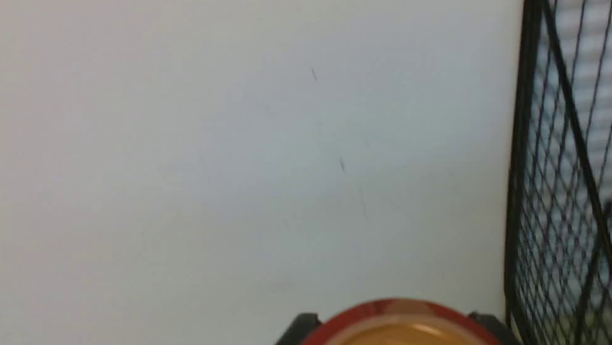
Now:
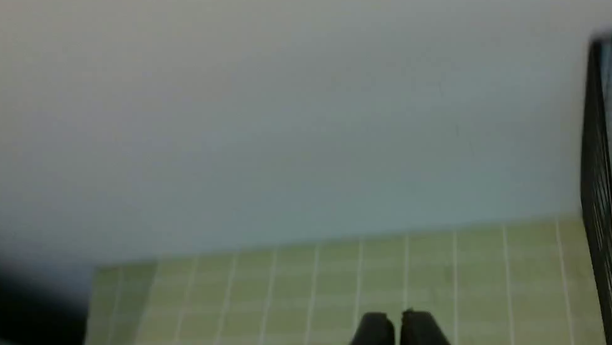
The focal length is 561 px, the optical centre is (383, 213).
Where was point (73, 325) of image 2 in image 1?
out of view
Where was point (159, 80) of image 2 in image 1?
out of view
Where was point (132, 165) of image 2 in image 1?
out of view
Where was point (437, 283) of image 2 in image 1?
out of view
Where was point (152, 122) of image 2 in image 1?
out of view
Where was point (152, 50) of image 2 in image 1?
out of view
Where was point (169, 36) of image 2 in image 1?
out of view
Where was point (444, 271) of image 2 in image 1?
out of view
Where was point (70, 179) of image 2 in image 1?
out of view
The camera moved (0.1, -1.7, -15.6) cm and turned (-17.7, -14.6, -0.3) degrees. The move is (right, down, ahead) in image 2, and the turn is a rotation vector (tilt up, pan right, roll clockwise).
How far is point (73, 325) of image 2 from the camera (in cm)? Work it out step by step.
Match in image 1: out of view, so can't triangulate
Depth: about 77.7 cm
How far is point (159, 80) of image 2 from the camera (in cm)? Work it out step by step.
Match in image 1: out of view, so can't triangulate
Depth: about 39.4 cm
